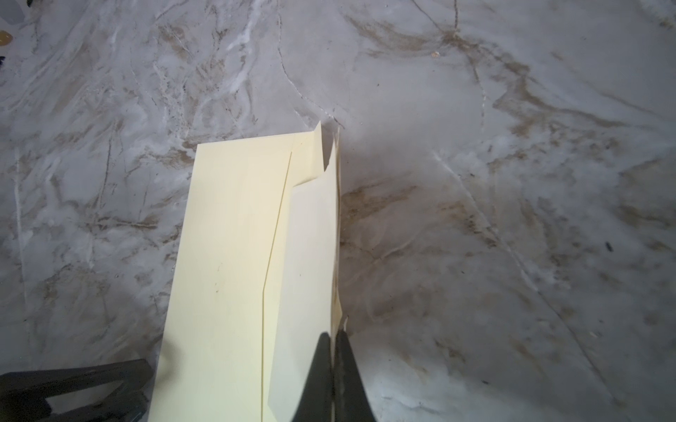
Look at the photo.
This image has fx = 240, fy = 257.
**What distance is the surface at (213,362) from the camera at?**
16.2 cm or so.

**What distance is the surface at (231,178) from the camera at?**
19.2 cm or so.

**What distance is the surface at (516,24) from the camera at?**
15.1 cm or so.

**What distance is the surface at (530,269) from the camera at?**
12.3 cm or so.

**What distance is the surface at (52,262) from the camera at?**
23.6 cm or so.

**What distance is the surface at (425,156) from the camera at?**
15.0 cm or so.

